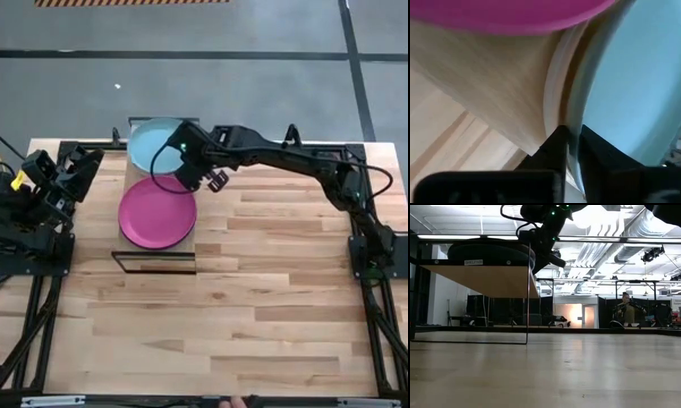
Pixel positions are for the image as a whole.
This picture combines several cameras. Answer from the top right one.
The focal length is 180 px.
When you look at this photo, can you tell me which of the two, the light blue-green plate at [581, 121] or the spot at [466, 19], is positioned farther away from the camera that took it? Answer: The light blue-green plate at [581, 121].
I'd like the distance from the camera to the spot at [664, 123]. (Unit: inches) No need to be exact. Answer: 7 in.
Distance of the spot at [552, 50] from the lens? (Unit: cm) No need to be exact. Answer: 12 cm.
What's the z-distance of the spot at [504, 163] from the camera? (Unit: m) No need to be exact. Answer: 0.31 m.
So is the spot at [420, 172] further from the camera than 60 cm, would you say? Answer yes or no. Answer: No.
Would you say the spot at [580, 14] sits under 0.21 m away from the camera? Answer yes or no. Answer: Yes.
